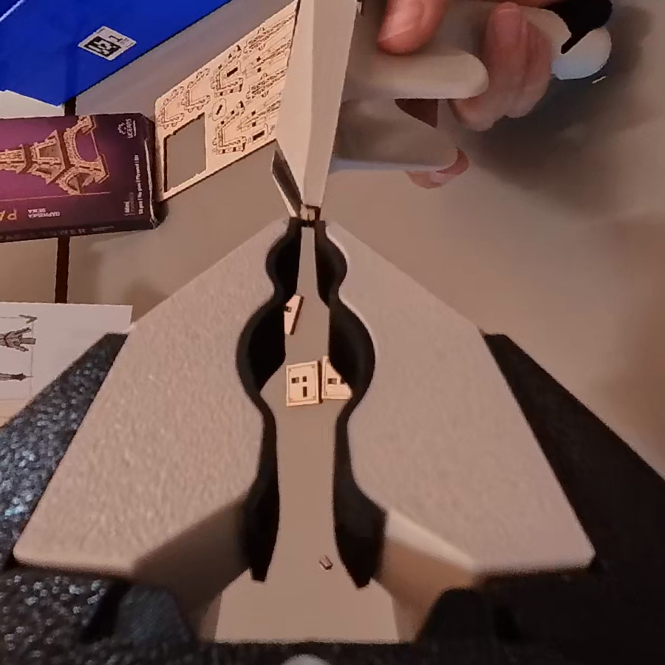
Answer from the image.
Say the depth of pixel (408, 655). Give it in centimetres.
Roughly 5.5 centimetres
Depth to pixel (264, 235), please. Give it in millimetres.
Roughly 122 millimetres
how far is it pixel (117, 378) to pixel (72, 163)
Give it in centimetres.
Roughly 39.0 centimetres
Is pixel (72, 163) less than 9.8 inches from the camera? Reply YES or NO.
NO
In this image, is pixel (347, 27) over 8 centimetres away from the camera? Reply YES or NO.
YES
